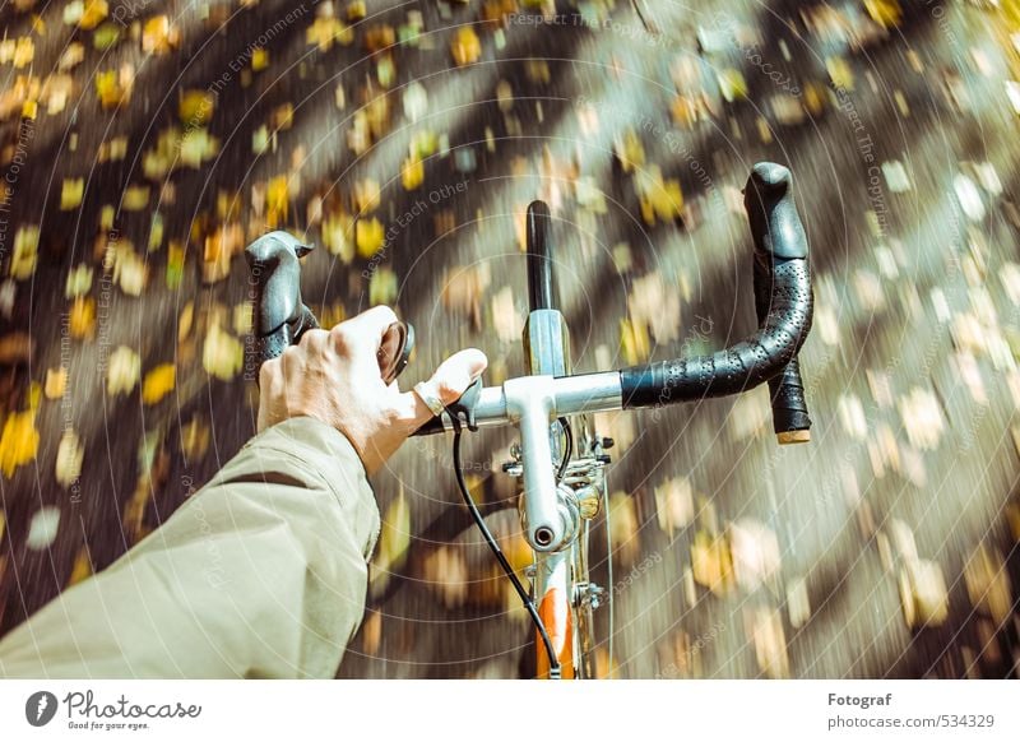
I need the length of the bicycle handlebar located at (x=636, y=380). The longest side of the bicycle handlebar located at (x=636, y=380) is approximately 0.400m.
